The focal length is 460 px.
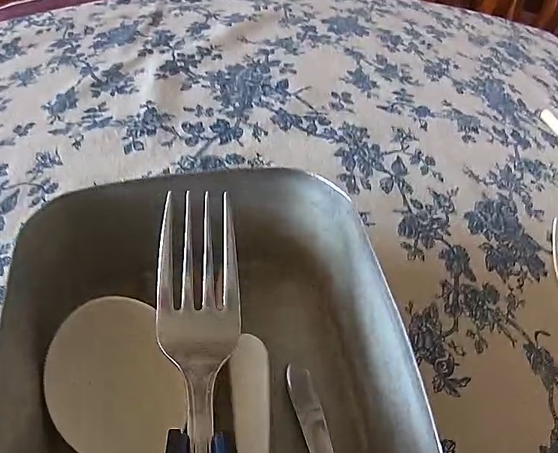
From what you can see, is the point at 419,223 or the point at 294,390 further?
the point at 419,223

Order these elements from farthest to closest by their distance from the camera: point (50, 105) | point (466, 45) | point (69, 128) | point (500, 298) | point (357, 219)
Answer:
point (466, 45)
point (50, 105)
point (69, 128)
point (500, 298)
point (357, 219)

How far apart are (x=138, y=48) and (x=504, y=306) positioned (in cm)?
35.9

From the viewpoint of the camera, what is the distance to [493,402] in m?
0.176

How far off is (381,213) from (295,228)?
7.6cm

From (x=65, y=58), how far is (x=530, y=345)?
0.425 m

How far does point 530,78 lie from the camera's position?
0.450 metres

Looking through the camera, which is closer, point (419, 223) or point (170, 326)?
point (170, 326)

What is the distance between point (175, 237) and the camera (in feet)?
0.555

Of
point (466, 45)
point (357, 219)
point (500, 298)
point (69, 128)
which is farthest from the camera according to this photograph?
point (466, 45)

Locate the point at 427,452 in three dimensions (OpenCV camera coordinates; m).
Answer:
(0.043, 0.059, 0.111)

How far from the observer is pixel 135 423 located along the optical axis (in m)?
0.139

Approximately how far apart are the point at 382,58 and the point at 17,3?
3.206ft

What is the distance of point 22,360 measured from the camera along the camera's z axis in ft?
0.419

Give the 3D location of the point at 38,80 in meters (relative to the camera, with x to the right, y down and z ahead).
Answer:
(-0.198, -0.138, 0.350)

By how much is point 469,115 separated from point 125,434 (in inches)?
13.39

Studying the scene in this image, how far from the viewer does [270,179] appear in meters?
0.179

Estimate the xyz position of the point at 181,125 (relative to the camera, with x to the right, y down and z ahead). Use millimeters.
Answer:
(-61, -68, 295)

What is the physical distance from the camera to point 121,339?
151 mm

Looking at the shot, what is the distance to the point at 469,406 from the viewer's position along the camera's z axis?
0.568ft

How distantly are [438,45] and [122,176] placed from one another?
378mm

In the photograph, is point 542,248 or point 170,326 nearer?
point 170,326

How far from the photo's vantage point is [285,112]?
31.3 cm
